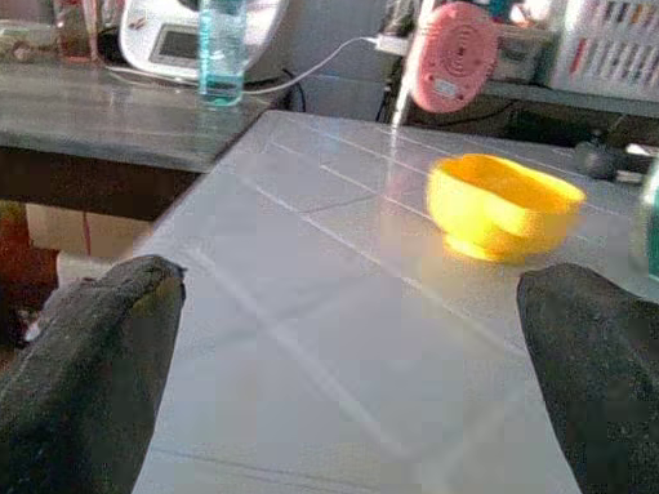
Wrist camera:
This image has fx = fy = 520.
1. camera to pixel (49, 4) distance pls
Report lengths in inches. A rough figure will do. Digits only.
42
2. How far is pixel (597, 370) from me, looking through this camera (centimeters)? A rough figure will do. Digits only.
8
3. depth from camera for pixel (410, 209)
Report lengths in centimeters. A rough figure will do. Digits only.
46
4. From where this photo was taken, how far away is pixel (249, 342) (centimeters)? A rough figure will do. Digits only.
24
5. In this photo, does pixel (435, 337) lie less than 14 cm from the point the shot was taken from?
no
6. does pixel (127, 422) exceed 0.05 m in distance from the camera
yes
